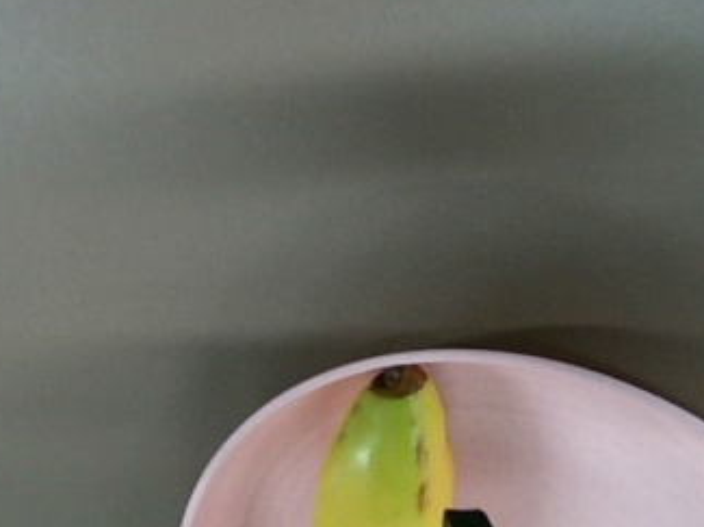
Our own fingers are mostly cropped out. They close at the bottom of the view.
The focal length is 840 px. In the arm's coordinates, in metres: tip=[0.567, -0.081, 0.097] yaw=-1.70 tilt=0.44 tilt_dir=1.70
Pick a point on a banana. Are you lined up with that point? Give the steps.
Banana: at (386, 471)
Spot straight below the gripper: (321, 379)
Gap right in the image: about 0.022 m
Gap up in the image: about -0.015 m
Image right, in the arm's axes = (cos(yaw), sin(yaw)) = (cos(-1.70), sin(-1.70)) = (-0.129, -0.992)
Image up, in the arm's axes = (-sin(yaw), cos(yaw)) = (0.992, -0.129)
Move = gap right * image right + gap up * image up = 0.022 * (-0.129, -0.992) + (-0.015) * (0.992, -0.129) = (-0.018, -0.020) m
Target = tip + move = (0.567, -0.081) + (-0.018, -0.020) = (0.549, -0.101) m
Distance to move = sqrt((-0.018)^2 + (-0.020)^2) = 0.027 m
Lined up (within 0.02 m)? 0.027 >= 0.02, so no
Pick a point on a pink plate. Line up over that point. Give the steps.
Pink plate: at (631, 510)
Spot straight below the gripper: (321, 379)
Gap right in the image: about 0.081 m
Gap up in the image: about -0.034 m
Image right, in the arm's axes = (cos(yaw), sin(yaw)) = (cos(-1.70), sin(-1.70)) = (-0.129, -0.992)
Image up, in the arm's axes = (-sin(yaw), cos(yaw)) = (0.992, -0.129)
Move = gap right * image right + gap up * image up = 0.081 * (-0.129, -0.992) + (-0.034) * (0.992, -0.129) = (-0.044, -0.076) m
Target = tip + move = (0.567, -0.081) + (-0.044, -0.076) = (0.523, -0.157) m
Distance to move = sqrt((-0.044)^2 + (-0.076)^2) = 0.088 m
Lined up to begin with (within 0.02 m)? 0.088 >= 0.02, so no
